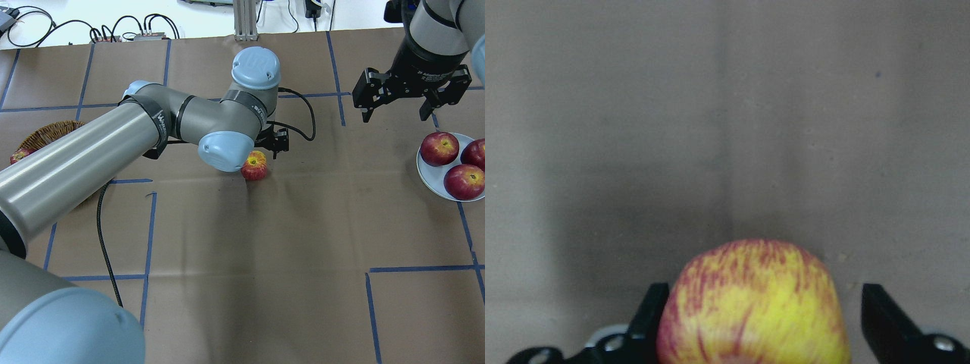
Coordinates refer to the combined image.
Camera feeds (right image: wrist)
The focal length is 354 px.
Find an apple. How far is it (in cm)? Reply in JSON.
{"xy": [755, 302], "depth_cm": 10.6}
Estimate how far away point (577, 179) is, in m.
0.16
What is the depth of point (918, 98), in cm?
14.3
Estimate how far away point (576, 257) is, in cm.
16.6
